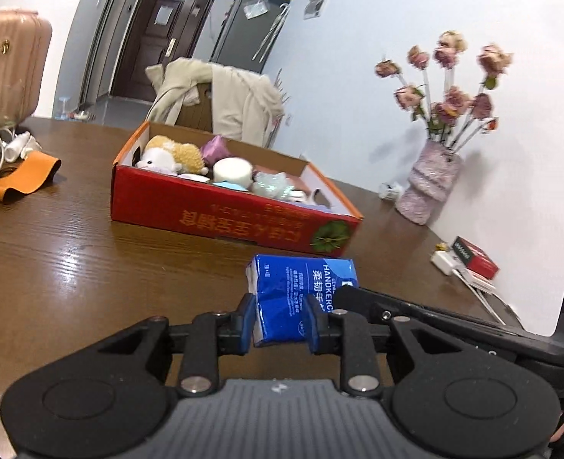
**Question:** Can you tell how far point (x=260, y=167) is from the camera, in cm? A rough figure will do.
**Answer:** 54 centimeters.

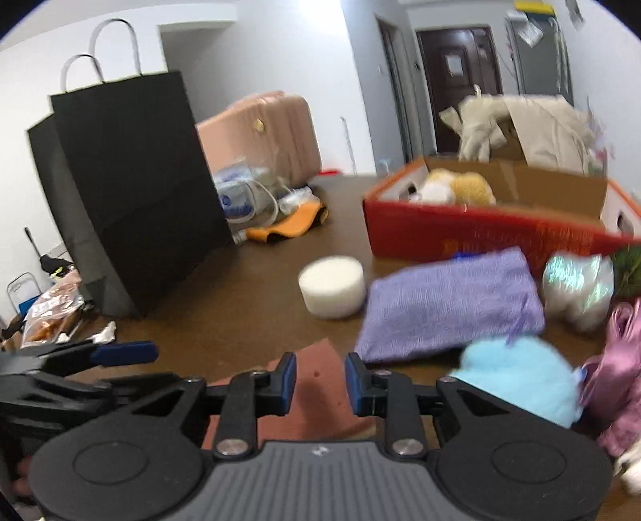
**Question:** Can you tell how far point (x=353, y=350) is from the camera, in cm? A rough figure will do.
**Answer:** 23 centimeters.

